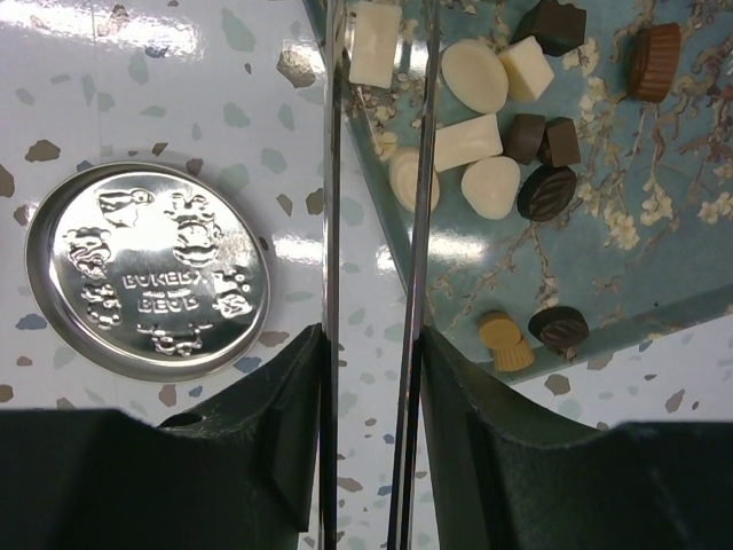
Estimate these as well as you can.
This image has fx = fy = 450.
Q1. Which direction on screen, down or up, brings the patterned teal tray at (637, 254) to the chocolate at (655, 56)?
A1. up

Q2. which way should the gripper go, right or left, to give the chocolate at (655, 56) more room?
A2. left

Q3. Judging by the picture, is the patterned teal tray at (637, 254) right of the gripper or left of it?
A3. right

